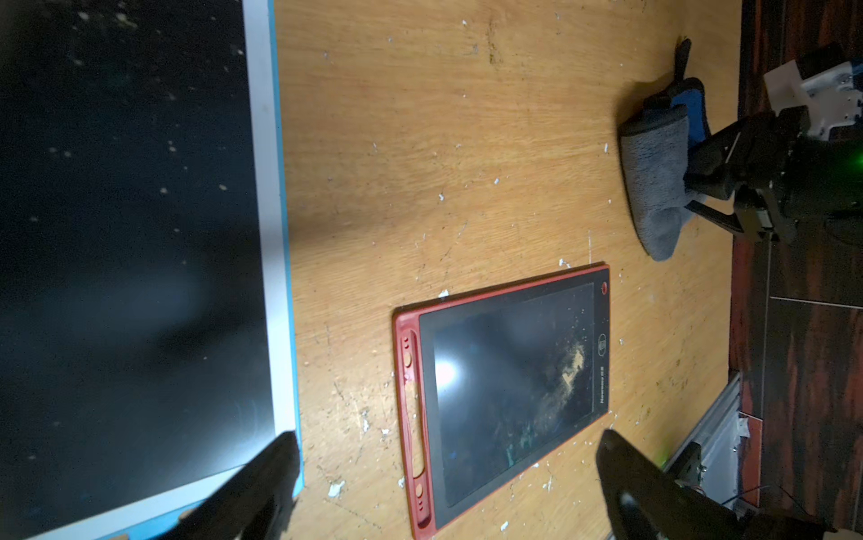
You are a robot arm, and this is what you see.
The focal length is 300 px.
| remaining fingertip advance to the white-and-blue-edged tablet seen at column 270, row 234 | 2.6 inches. |
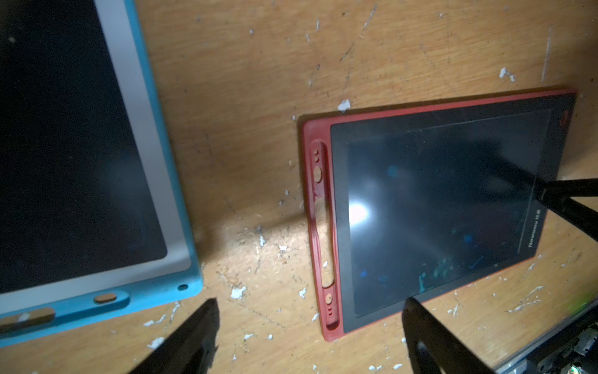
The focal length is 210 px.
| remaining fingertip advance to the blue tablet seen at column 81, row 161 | 0.7 inches. |
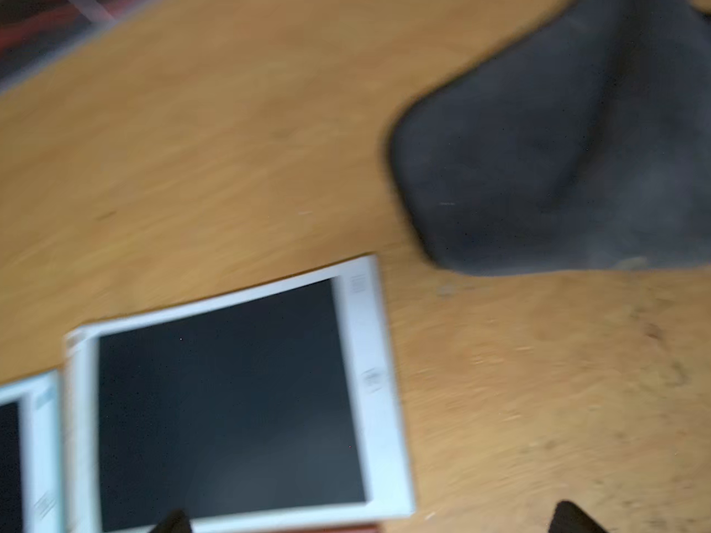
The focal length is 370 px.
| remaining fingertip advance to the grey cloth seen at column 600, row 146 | 6.3 inches. |
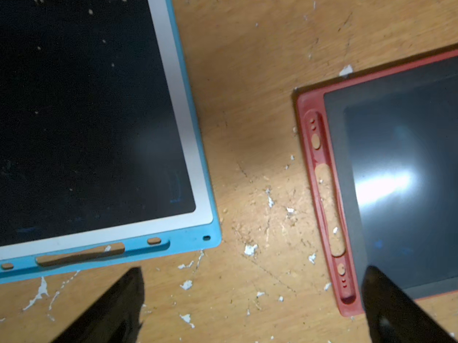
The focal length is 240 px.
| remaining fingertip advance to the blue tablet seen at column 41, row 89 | 2.6 inches. |
